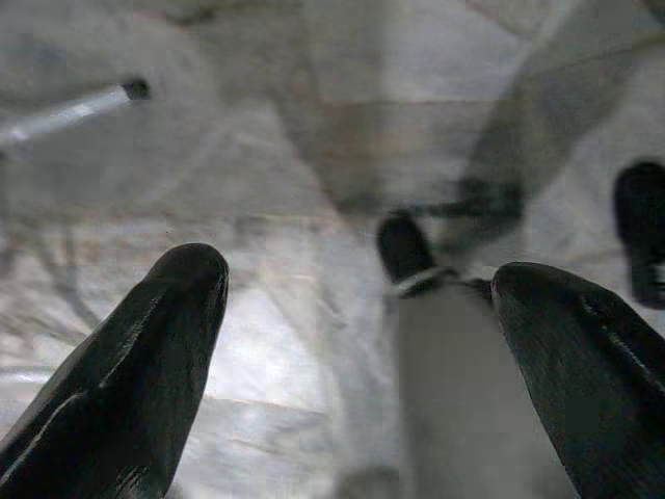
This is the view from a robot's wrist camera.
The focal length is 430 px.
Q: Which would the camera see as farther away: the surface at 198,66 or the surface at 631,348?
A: The surface at 198,66
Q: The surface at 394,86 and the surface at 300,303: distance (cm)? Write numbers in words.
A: Thirty-four centimetres
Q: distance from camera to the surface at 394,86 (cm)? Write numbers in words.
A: Fifty-seven centimetres
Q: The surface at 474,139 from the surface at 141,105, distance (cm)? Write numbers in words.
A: Forty-nine centimetres
